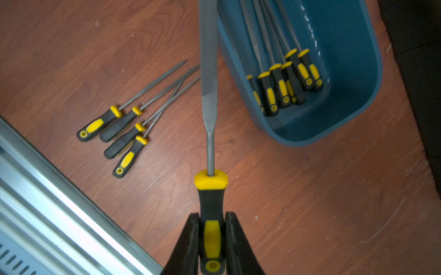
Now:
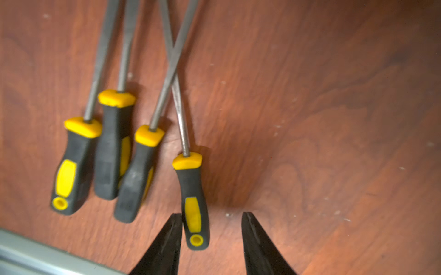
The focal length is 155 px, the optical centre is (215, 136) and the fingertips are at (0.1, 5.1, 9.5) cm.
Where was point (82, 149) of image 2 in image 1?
[110, 118]
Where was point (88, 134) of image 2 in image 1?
[117, 114]
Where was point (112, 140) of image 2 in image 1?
[125, 121]
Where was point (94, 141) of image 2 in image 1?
[117, 118]
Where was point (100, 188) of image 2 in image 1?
[104, 135]
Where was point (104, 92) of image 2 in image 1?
[134, 107]
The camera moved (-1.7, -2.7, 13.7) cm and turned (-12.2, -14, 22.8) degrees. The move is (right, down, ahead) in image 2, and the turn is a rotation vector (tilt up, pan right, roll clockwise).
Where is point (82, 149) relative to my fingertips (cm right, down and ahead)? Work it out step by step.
Match in image 1: (110, 118)
Lens distortion: small
Corrected for the turn = (110, 118) rotated by (12.2, 14, -22.8) degrees = (151, 120)
Disparity in x = 151 - 82 = 69 px
Pixels from centre = 151 - 215 = -64 px
Depth = (focal length × move right - pixels from centre × move ahead) / disparity = (155 × (-1.7) - (-64) × 13.7) / 69 = (-263.5 - (-876.8)) / 69 = 613.3 / 69 = 8.9 cm
Right of the camera = (x - centre x) × depth / focal length = (82 - 215) × 8.9 / 155 = -7.6 cm
Down from the camera = (y - centre y) × depth / focal length = (149 - 136) × 8.9 / 155 = 0.7 cm
Offset = (right, down, depth) - fingertips = (-7.6, 0.7, 8.9) - (0.1, 5.1, 9.5) = (-7.7, -4.4, -0.6) cm
Between the fingers? no
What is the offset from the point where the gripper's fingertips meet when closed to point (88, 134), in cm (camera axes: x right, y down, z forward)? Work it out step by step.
Match in image 1: (117, 114)
Lens distortion: small
Corrected for the turn = (117, 114) rotated by (12.2, 14, -22.8) degrees = (154, 114)
Disparity in x = 154 - 88 = 66 px
Pixels from centre = 154 - 215 = -61 px
Depth = (focal length × move right - pixels from centre × move ahead) / disparity = (155 × (-1.7) - (-61) × 13.7) / 66 = (-263.5 - (-835.7)) / 66 = 572.2 / 66 = 8.7 cm
Right of the camera = (x - centre x) × depth / focal length = (88 - 215) × 8.7 / 155 = -7.1 cm
Down from the camera = (y - centre y) × depth / focal length = (134 - 136) × 8.7 / 155 = -0.1 cm
Offset = (right, down, depth) - fingertips = (-7.1, -0.1, 8.7) - (0.1, 5.1, 9.5) = (-7.2, -5.2, -0.8) cm
Between the fingers? no
